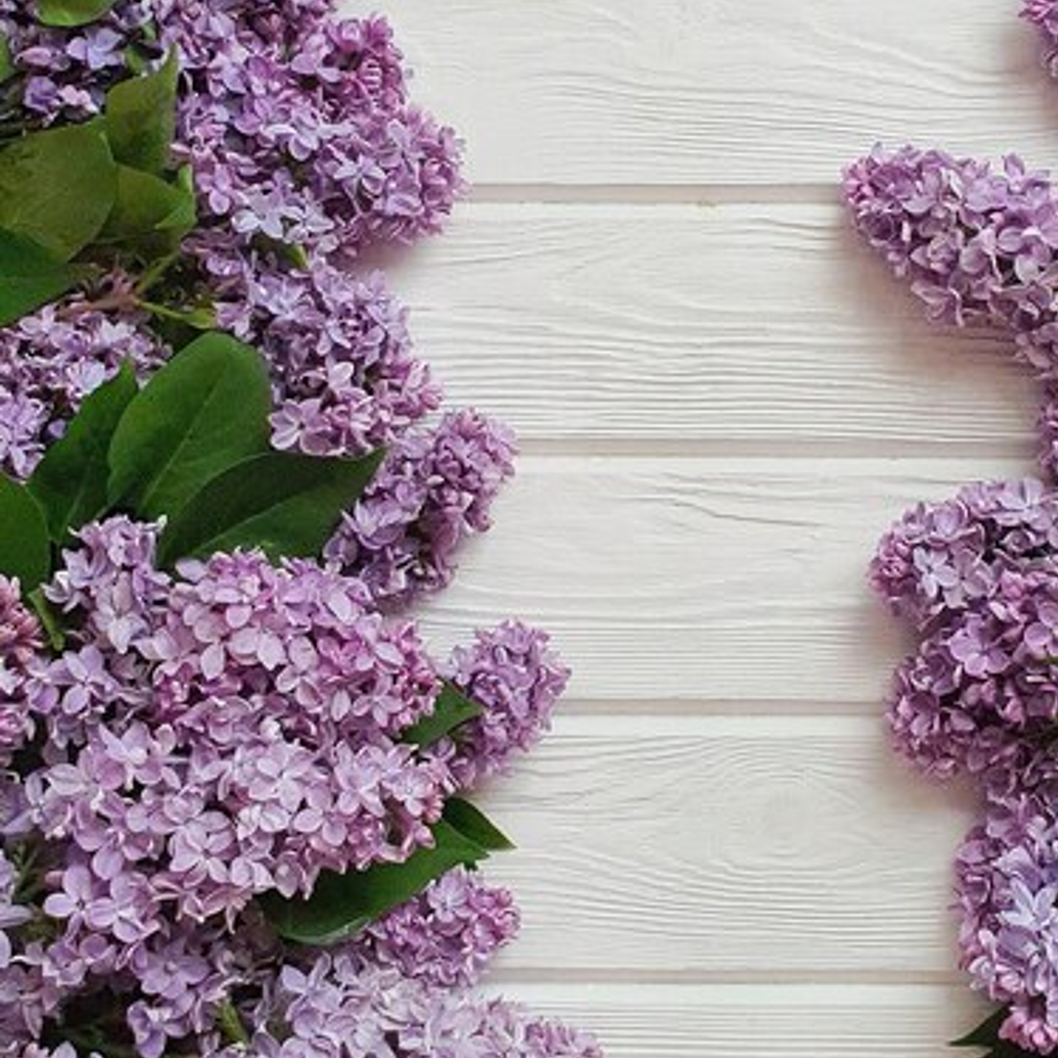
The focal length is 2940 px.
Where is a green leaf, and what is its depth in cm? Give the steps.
Pixel: (383, 884)
Endpoints: (278, 932), (493, 830)
Span in the image = sqrt((493 - 278)**2 + (932 - 830)**2) = 238 px
Actual span ~ 8.5 cm
Distance = focal length * actual span / span in the image = 2940 * 8.5 / 238 = 105.0 cm
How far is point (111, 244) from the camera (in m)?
1.095
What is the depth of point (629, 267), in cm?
113.1
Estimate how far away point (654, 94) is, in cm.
113.8
